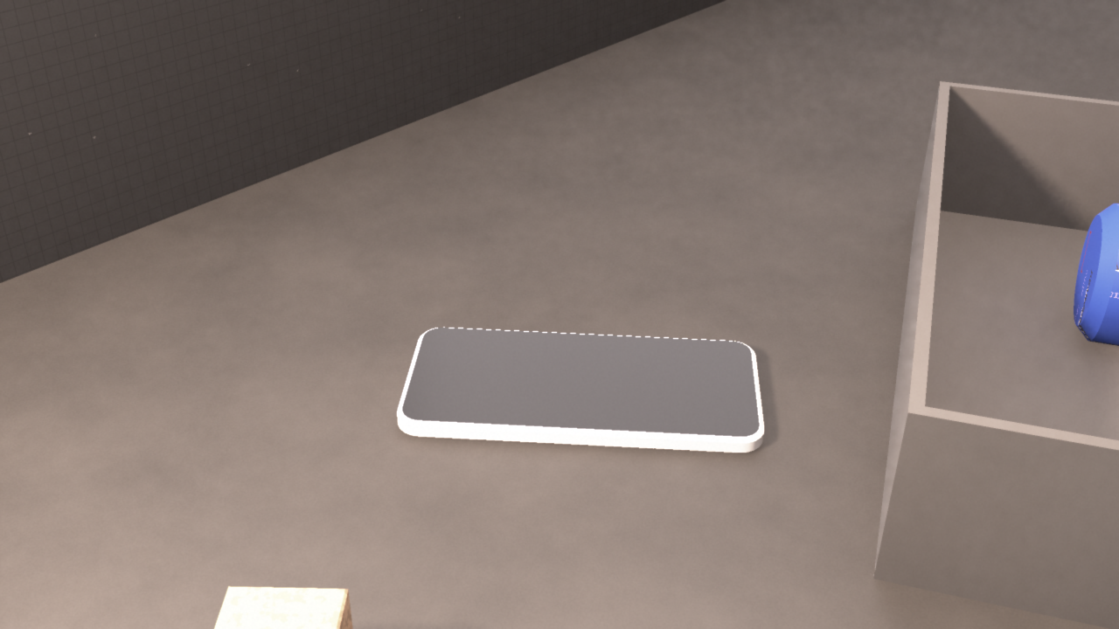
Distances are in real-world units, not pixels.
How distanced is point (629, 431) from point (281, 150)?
0.451 m

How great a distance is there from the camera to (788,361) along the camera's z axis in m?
0.552

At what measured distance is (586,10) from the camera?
1.039m

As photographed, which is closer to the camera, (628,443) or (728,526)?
(728,526)

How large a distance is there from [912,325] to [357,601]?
235mm

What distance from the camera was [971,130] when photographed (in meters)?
0.642

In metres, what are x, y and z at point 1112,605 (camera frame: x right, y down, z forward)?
(0.188, 0.099, 0.413)

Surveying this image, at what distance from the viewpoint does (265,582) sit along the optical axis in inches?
17.02

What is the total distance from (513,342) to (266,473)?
0.126 meters

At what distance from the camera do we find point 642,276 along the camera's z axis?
613 millimetres

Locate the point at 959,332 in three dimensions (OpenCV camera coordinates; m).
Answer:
(0.187, 0.008, 0.568)

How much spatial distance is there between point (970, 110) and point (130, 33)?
0.488m

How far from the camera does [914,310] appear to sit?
0.474 m

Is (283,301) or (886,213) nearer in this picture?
(283,301)

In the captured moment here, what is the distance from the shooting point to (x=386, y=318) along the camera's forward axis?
0.578 meters

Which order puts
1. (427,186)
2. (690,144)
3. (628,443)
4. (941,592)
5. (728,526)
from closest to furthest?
(941,592) < (728,526) < (628,443) < (427,186) < (690,144)

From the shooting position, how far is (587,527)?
18.03 inches
